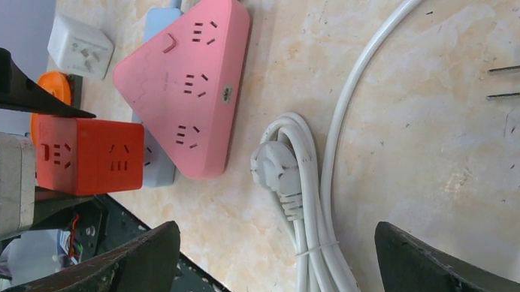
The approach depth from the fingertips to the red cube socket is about 9.9 cm.
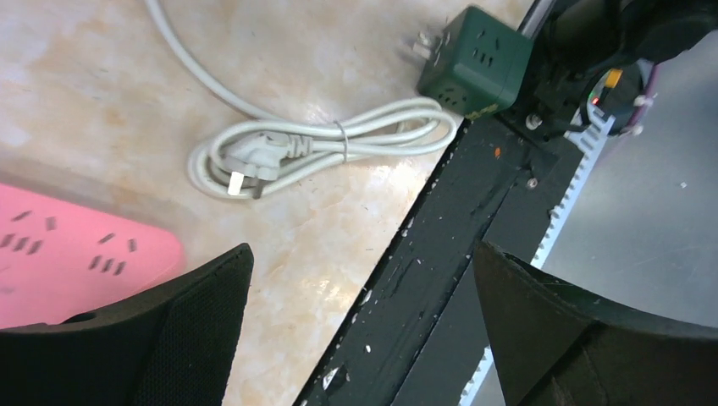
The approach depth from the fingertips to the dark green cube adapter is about 14.9 cm.
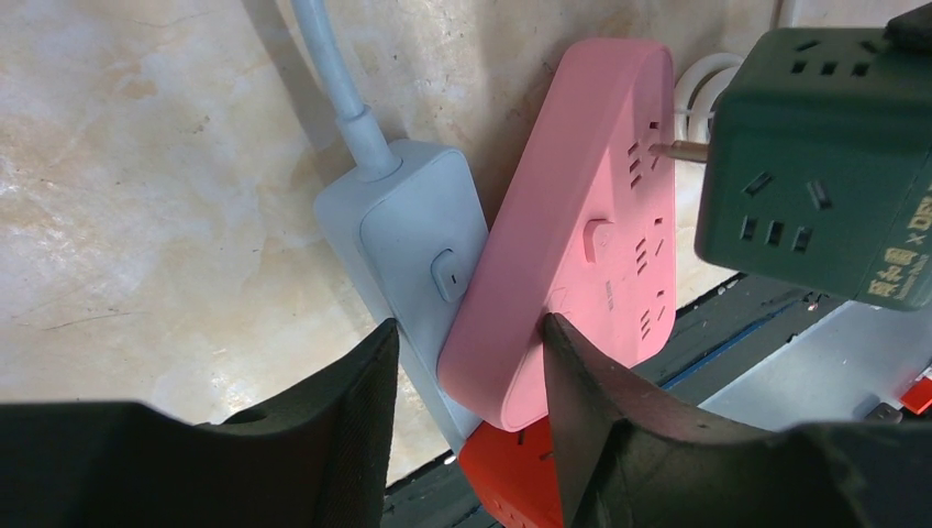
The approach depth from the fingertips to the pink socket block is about 1.8 cm.
